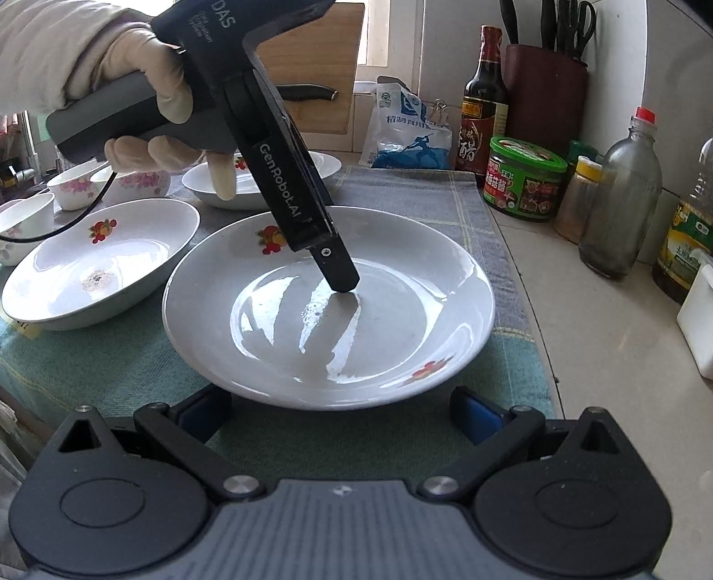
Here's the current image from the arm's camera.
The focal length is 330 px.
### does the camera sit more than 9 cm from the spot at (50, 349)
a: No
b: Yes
b

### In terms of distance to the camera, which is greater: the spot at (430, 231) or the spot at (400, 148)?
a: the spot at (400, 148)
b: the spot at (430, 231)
a

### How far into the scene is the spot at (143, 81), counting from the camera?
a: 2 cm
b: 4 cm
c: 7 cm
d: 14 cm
d

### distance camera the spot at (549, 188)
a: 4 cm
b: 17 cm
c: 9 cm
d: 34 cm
d

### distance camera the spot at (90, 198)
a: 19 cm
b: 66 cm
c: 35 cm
c

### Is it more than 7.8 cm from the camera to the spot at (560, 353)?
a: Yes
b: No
a

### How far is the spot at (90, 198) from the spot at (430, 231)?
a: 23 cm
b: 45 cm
b

